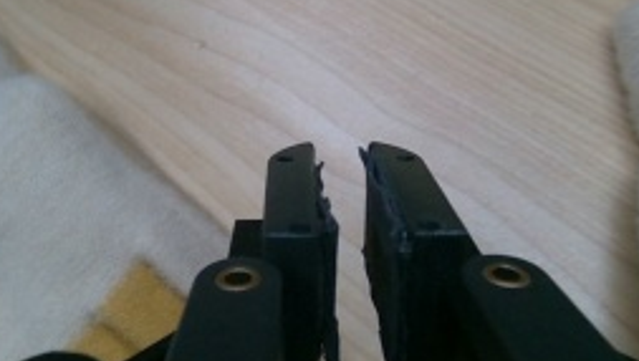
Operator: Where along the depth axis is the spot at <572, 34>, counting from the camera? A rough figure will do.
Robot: approximately 19 cm
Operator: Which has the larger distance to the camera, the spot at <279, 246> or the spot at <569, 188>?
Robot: the spot at <569, 188>
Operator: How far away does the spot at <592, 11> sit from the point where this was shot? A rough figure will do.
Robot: approximately 19 cm
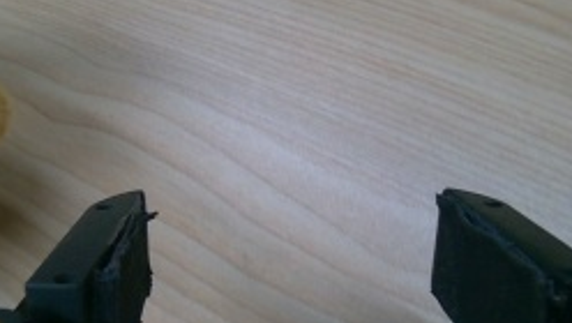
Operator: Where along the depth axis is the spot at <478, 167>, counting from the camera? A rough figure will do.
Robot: approximately 15 cm
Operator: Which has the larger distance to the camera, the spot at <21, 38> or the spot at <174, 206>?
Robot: the spot at <21, 38>
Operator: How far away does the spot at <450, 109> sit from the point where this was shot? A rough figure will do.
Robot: approximately 16 cm
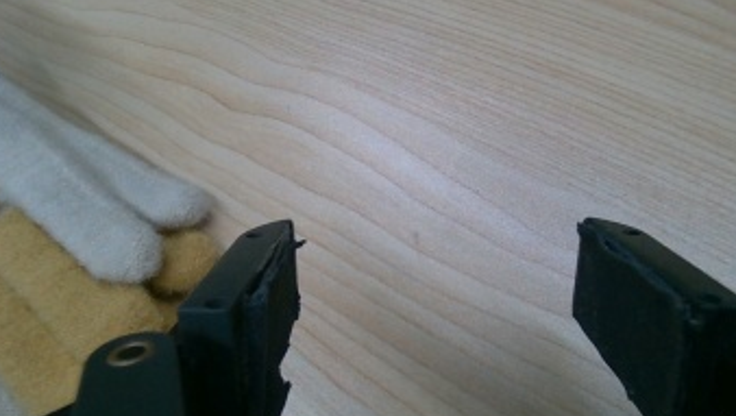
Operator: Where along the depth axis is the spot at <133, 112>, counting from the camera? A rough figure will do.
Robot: approximately 20 cm
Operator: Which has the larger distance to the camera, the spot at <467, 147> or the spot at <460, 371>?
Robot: the spot at <467, 147>
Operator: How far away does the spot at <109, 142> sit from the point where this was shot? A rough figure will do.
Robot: approximately 20 cm
